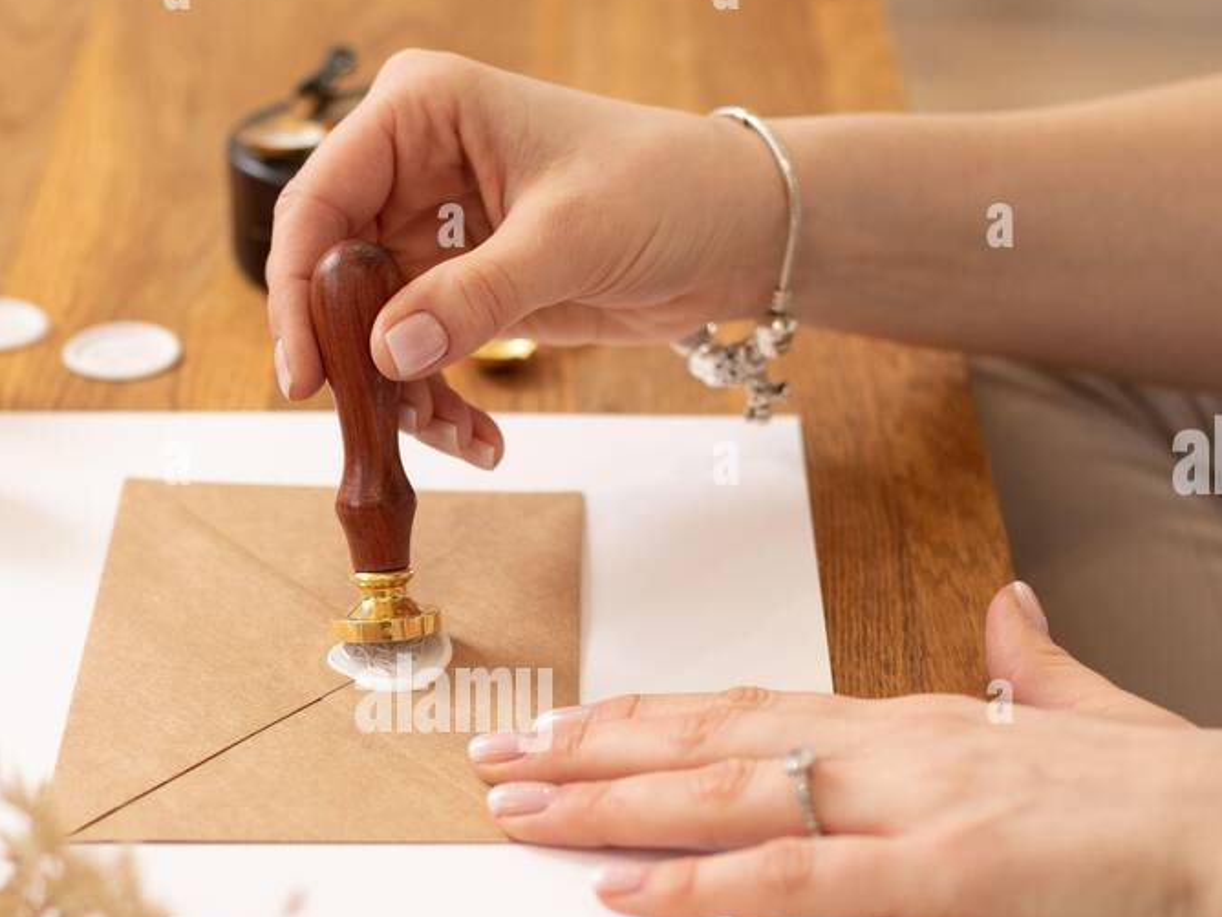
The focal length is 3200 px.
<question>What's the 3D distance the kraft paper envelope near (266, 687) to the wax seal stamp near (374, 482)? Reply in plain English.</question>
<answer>Around 49 mm.</answer>
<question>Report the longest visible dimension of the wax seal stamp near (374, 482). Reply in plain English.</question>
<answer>Approximately 92 mm.</answer>
